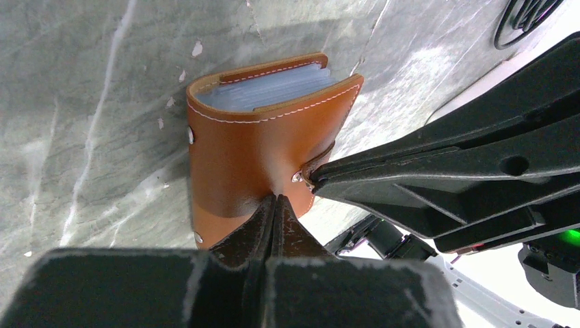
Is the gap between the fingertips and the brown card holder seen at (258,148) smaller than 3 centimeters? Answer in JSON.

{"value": false}

